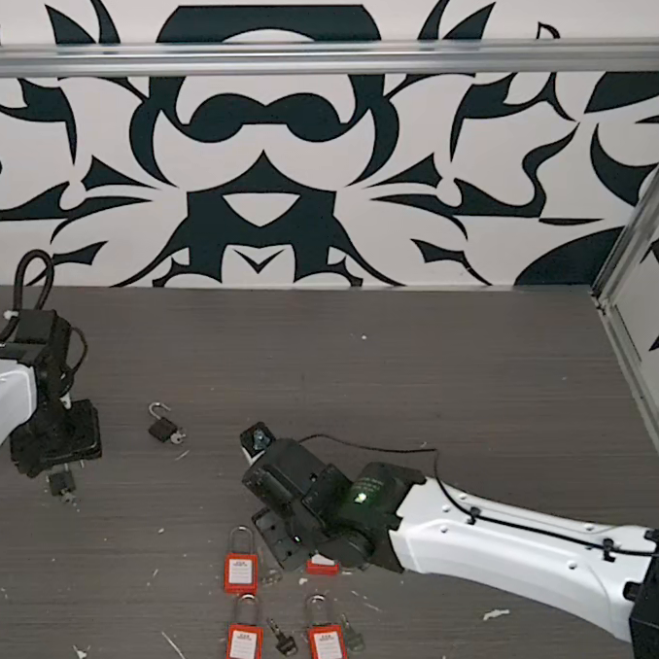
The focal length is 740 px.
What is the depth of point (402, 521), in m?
0.575
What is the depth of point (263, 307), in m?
1.261
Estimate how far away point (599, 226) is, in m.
1.192
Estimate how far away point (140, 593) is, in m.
0.914
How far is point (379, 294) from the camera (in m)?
1.271
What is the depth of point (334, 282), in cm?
129.2
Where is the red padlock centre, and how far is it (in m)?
(329, 649), 0.847 m
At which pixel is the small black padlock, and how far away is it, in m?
(163, 428), 1.065 m
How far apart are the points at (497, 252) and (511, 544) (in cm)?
82.1
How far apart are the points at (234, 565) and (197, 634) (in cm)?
9.2
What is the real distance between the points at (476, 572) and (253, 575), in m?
0.399
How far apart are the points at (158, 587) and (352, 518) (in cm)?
40.4
